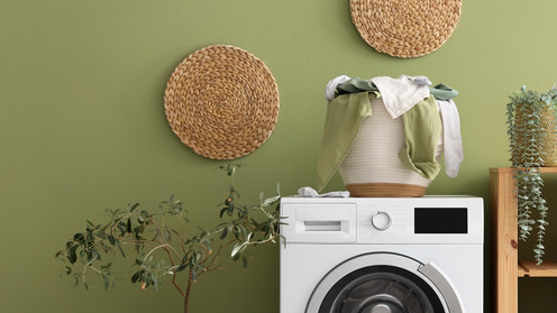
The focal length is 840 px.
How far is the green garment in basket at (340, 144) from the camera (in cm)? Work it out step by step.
Endpoints: (369, 94), (318, 181)
Real size ≈ 31.7 cm
Apparent size = √((369 − 318)² + (181 − 94)²) = 101 px
Depth = focal length × real size / apparent size = 840 × 31.7 / 101 = 263.6 cm
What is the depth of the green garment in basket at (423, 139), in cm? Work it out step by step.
Endpoints: (431, 97), (429, 180)
Real size ≈ 26.3 cm
Apparent size = √((431 − 429)² + (180 − 97)²) = 83 px
Depth = focal length × real size / apparent size = 840 × 26.3 / 83 = 266.2 cm
